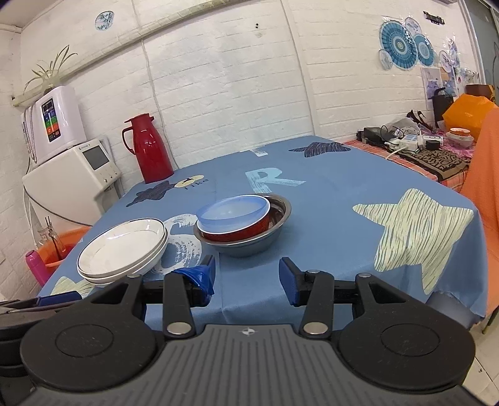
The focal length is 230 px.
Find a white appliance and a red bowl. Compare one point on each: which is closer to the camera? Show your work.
White appliance: at (75, 184), depth ≈ 76.3 cm
Red bowl: at (260, 226), depth ≈ 30.4 cm
Depths: 30.4 < 76.3
Closer: red bowl
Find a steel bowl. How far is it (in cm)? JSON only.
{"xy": [246, 247], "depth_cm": 30.2}
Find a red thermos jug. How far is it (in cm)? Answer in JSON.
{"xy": [149, 148], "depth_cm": 89.3}
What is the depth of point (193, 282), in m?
0.097
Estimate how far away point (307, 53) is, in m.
0.914
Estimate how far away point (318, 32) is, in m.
0.873
